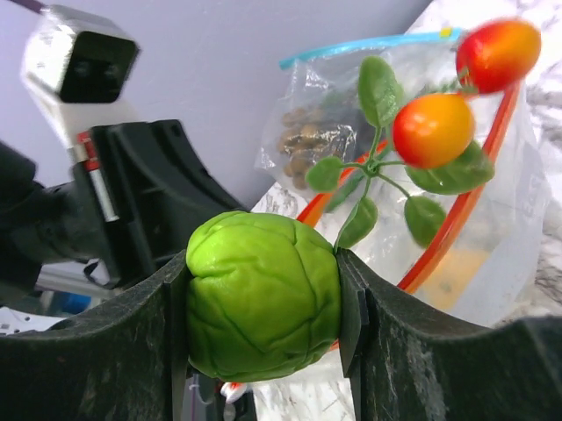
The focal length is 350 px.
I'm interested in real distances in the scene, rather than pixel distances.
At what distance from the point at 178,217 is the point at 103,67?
92mm

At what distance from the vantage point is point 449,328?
0.210ft

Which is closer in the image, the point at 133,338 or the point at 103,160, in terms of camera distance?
the point at 133,338

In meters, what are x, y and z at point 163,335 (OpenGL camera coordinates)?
(-0.031, -0.033, -0.091)

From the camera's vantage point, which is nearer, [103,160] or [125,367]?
[125,367]

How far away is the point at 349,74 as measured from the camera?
507 millimetres

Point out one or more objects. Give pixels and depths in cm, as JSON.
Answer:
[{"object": "green round fruit", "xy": [264, 317], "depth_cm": 10.9}, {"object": "blue zipper", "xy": [386, 41], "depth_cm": 46.9}]

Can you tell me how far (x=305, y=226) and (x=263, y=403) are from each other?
1.416ft

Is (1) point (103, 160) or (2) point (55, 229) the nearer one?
(1) point (103, 160)

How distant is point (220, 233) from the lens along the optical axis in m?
0.12

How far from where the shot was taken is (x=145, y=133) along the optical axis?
0.19m

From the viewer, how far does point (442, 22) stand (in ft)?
1.53

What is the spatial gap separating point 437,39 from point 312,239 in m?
0.41

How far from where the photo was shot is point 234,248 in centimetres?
11.6

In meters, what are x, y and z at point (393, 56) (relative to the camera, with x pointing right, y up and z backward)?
(0.168, 0.236, -0.520)

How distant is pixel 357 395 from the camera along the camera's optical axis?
95 millimetres

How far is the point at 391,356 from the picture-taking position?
6.7 cm
